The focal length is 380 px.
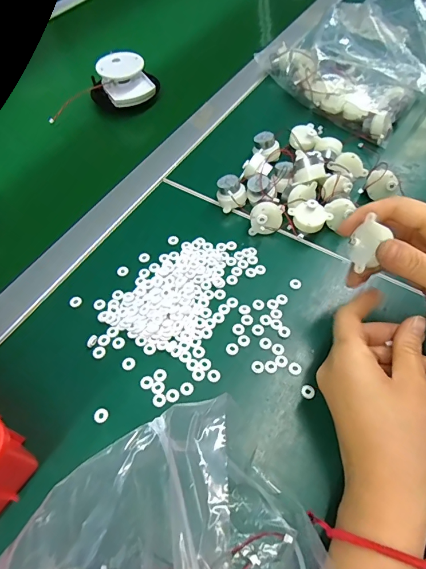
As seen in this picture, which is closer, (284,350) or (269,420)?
(269,420)

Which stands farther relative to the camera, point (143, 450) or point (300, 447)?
point (300, 447)

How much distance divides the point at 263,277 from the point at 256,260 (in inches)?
0.81

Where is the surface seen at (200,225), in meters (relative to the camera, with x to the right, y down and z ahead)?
(-0.014, -0.063, 0.406)

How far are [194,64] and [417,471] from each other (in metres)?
1.665

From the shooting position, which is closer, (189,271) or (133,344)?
(133,344)

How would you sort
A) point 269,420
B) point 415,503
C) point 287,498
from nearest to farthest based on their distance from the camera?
point 415,503 < point 287,498 < point 269,420

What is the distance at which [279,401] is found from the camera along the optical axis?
1.009 feet

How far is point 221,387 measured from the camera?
12.28 inches

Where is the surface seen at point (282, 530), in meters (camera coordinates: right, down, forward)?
(0.046, 0.163, 0.250)

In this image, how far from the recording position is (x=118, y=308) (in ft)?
1.150

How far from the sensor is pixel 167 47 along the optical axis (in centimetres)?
148.6

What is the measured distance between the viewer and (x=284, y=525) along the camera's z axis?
9.96 inches

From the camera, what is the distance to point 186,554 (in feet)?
0.467

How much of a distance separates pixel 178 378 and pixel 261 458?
9.0 cm

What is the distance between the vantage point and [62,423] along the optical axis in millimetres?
301

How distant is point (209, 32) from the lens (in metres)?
1.432

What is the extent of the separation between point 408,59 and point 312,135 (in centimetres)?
16.6

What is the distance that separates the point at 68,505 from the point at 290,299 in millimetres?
246

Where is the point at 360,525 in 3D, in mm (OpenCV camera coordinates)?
(82, 133, 209)

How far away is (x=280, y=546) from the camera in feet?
0.812

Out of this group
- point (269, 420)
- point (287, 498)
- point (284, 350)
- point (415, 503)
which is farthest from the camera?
point (284, 350)
